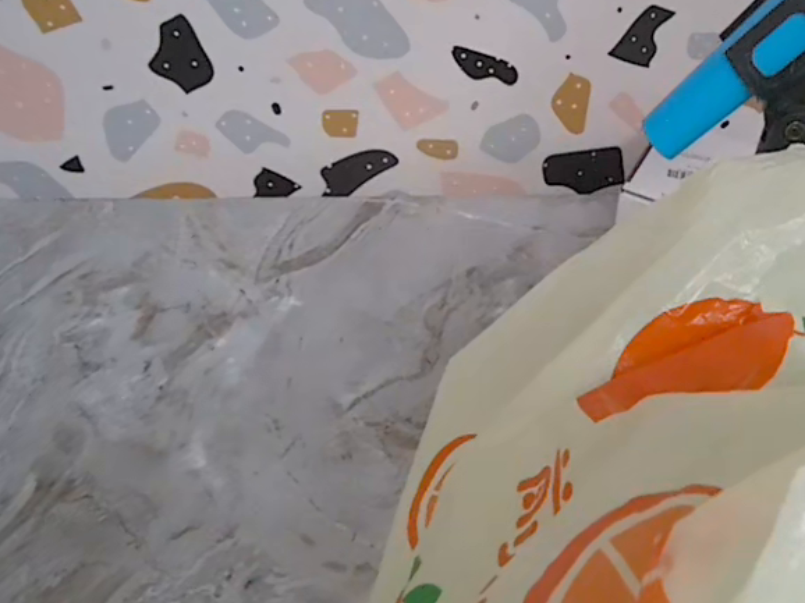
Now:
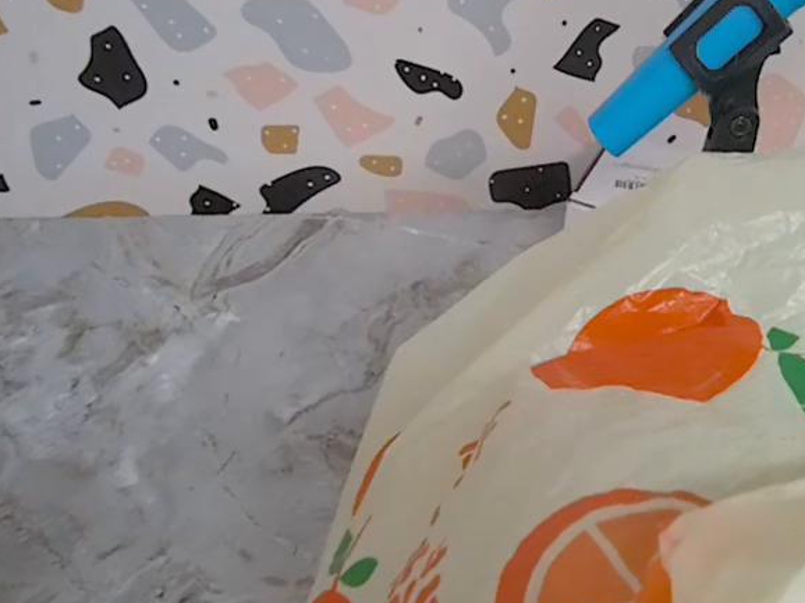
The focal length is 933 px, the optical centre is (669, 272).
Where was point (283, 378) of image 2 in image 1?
[343, 363]
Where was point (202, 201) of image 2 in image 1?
[266, 183]
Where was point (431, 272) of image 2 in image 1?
[485, 258]
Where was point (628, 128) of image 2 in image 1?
[682, 131]
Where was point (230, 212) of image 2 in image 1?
[292, 194]
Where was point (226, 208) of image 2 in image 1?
[288, 190]
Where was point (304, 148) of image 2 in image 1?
[363, 132]
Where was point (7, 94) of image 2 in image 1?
[82, 79]
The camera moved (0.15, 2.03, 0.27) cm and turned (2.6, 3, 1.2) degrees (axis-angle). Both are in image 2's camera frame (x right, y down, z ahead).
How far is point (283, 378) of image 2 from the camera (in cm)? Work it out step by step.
Same point in image 1: (343, 363)
Lens distortion: small, but non-square pixels can throw off triangulation
Depth by eye ~ 47.0 cm
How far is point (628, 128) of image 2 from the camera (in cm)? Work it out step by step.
Same point in image 1: (682, 131)
Lens distortion: small, but non-square pixels can throw off triangulation
Depth by eye ~ 41.5 cm
